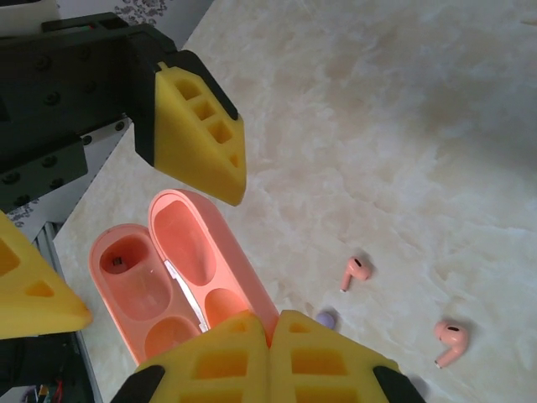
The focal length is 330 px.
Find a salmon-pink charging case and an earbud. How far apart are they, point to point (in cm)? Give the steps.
Salmon-pink charging case: at (172, 279), depth ~ 10.3 cm
Earbud: at (450, 333), depth ~ 22.4 cm
Offset across the image ~ 16.8 cm
Depth offset = 22.4 - 10.3 = 12.1 cm
Total distance = sqrt(offset across the image**2 + depth offset**2) = sqrt(16.8**2 + 12.1**2) = 20.7 cm
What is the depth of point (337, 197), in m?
0.323
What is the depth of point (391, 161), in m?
0.304
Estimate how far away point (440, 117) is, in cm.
29.1
